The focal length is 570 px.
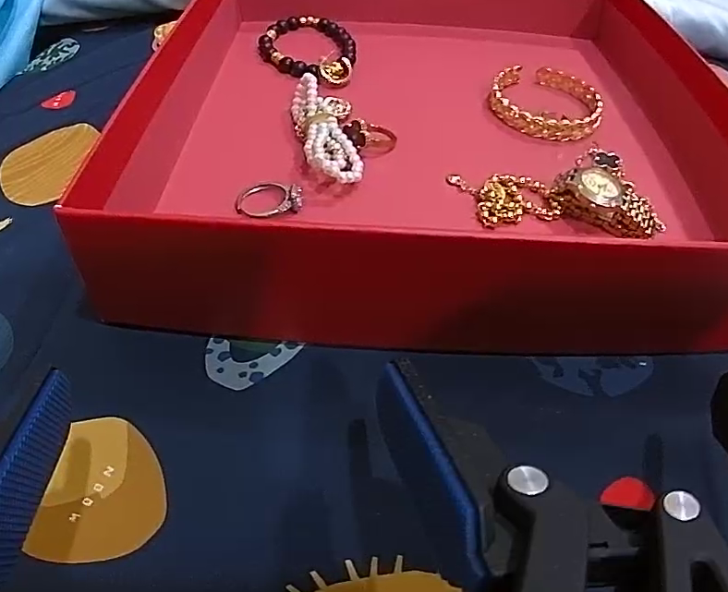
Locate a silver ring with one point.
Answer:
[270, 199]

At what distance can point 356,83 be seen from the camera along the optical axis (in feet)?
0.88

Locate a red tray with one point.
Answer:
(441, 281)

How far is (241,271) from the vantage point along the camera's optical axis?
0.14 meters

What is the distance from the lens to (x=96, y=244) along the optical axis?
0.453ft

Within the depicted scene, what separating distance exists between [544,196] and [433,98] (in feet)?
0.27

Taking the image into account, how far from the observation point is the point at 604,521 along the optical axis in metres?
0.08

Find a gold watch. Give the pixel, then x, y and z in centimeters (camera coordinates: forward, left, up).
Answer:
[602,198], at (19.7, -9.0, 3.3)

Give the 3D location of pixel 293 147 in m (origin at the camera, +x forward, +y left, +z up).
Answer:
(0.232, 0.029, 0.062)

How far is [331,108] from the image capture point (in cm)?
24.1

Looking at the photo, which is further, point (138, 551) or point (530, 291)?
point (530, 291)

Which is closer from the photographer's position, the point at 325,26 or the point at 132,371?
the point at 132,371

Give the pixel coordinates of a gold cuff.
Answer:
[542, 101]

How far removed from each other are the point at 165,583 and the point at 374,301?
0.09 meters

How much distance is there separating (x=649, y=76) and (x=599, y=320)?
0.591 feet

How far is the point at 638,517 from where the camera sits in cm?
8.1

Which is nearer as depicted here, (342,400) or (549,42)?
(342,400)

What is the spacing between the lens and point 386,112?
253 millimetres

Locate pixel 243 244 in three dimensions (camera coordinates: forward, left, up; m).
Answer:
(0.135, 0.029, 0.013)

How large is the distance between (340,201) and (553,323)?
0.09 meters

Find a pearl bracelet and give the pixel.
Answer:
[325, 147]

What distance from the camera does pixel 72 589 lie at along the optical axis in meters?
0.11

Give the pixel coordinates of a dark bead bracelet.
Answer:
(307, 50)
